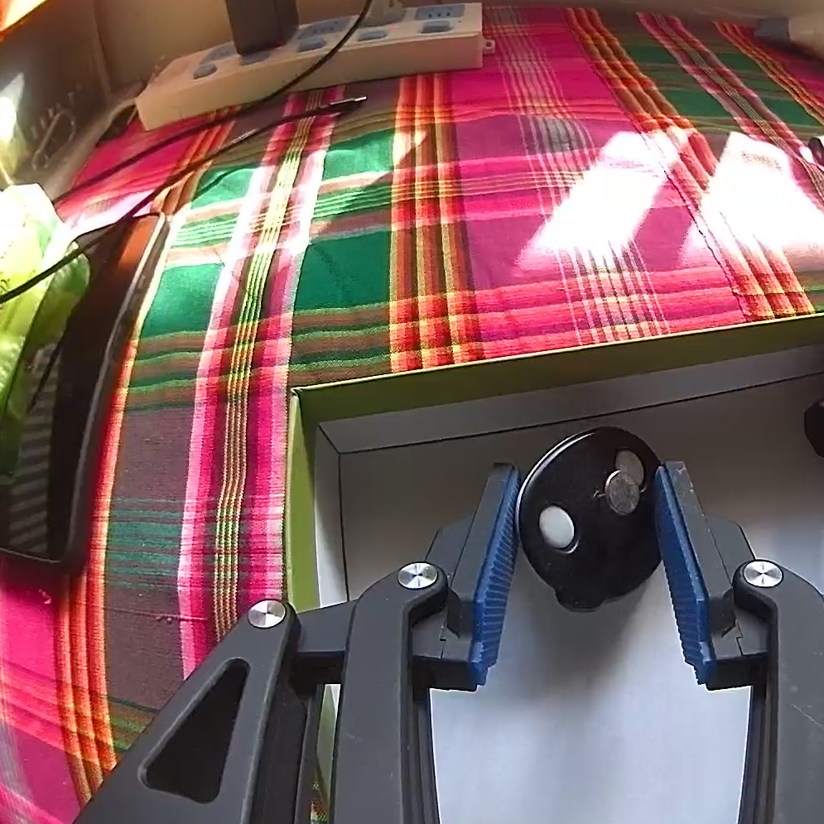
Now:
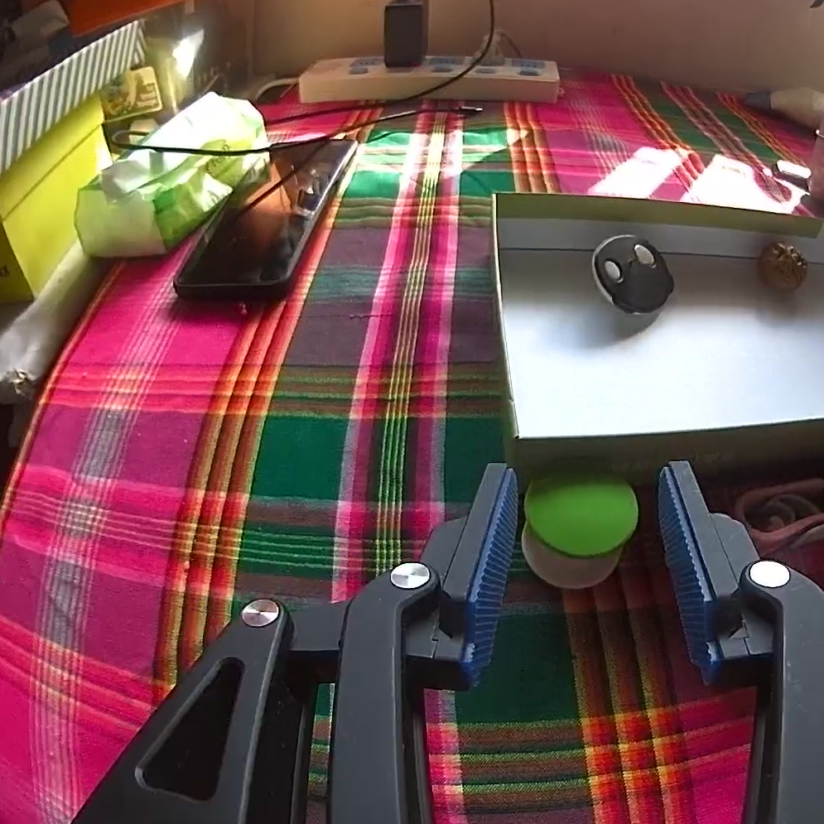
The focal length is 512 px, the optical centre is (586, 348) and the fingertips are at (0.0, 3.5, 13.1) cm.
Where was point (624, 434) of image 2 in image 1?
out of view
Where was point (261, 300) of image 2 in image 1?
[61, 573]
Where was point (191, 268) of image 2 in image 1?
out of view
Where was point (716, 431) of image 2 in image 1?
out of view
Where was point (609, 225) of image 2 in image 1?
[554, 398]
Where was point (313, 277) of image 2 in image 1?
[108, 524]
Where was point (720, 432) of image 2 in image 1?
out of view
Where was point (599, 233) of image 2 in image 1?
[532, 416]
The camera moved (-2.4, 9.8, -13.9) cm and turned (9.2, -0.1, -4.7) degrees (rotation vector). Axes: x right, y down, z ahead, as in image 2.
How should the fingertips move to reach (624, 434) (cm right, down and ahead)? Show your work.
Same point in image 1: out of view, so can't triangulate
Depth by eye ~ 15.4 cm
Right of the camera = (x - centre x) * depth / focal length = (624 - 586) * 15.4 / 512 = 1.1 cm
Down from the camera = (y - centre y) * depth / focal length = (434 - 348) * 15.4 / 512 = 2.6 cm
From the fingertips = (right, down, depth) - fingertips = (1.1, 2.6, 15.4) - (0.0, 3.5, 13.1) = (1.1, -0.9, 2.3) cm
Would closing now pinch that exact spot? no
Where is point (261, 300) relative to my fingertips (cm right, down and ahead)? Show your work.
Same point in image 1: (61, 573)
Lens distortion: too large to triangulate
Depth by eye ~ 21.7 cm
Right of the camera ~ -16.2 cm
Down from the camera ~ -2.4 cm
From the fingertips = (right, down, depth) - fingertips = (-16.2, -2.4, 21.7) - (0.0, 3.5, 13.1) = (-16.2, -5.9, 8.6) cm
Would closing now pinch that exact spot? no
